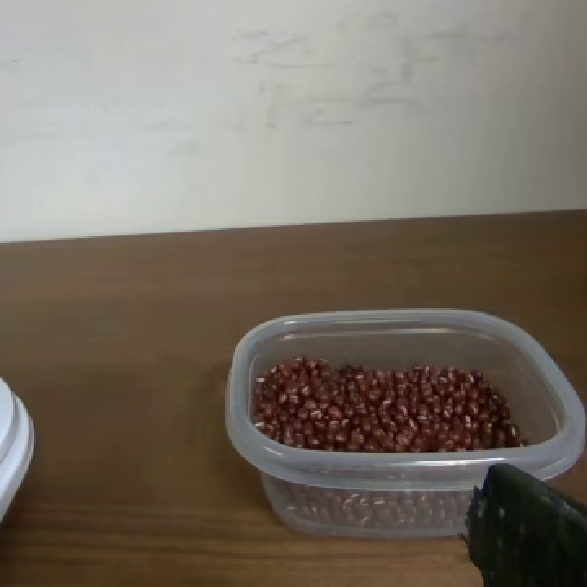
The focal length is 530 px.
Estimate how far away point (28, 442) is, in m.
0.320
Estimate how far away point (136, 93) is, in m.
0.558
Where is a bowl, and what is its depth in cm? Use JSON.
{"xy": [341, 494], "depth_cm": 24.0}
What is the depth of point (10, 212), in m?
0.633
